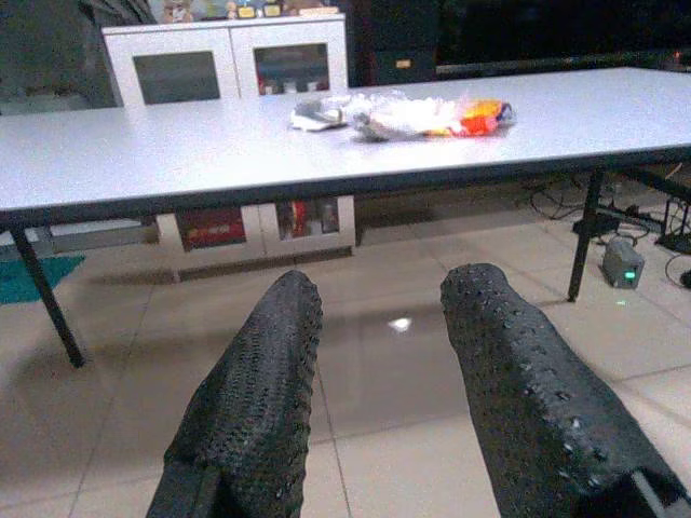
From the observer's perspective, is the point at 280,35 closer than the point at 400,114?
No

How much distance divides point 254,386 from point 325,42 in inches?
57.34

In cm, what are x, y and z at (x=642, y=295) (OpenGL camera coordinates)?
(93.7, -12.1, -137.1)

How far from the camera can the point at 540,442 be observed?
59 millimetres

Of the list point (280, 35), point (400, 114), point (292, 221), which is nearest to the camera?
point (400, 114)

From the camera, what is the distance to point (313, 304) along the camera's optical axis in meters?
0.10

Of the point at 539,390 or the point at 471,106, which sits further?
the point at 471,106

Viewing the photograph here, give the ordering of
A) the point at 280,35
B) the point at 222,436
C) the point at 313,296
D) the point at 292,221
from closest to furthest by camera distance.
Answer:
the point at 222,436 < the point at 313,296 < the point at 280,35 < the point at 292,221

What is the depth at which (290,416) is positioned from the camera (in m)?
0.06

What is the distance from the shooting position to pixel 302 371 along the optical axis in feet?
0.24

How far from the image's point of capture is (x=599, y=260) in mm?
1565

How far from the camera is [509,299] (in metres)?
0.08

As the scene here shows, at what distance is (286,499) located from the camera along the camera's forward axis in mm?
62

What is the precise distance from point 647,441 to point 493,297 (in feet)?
0.11

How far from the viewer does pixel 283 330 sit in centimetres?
7.4

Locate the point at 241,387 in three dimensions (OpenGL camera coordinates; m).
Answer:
(-0.015, -0.019, -0.063)

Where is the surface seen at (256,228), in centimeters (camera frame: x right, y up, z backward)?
(-32.6, 10.4, -157.5)

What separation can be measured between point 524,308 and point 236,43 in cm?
143.5

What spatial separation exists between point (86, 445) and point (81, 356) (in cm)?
31.8

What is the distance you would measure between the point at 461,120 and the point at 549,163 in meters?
0.14

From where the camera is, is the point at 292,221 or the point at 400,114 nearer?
the point at 400,114

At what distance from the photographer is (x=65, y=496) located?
86.0 cm

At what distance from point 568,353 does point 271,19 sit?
144.1 cm
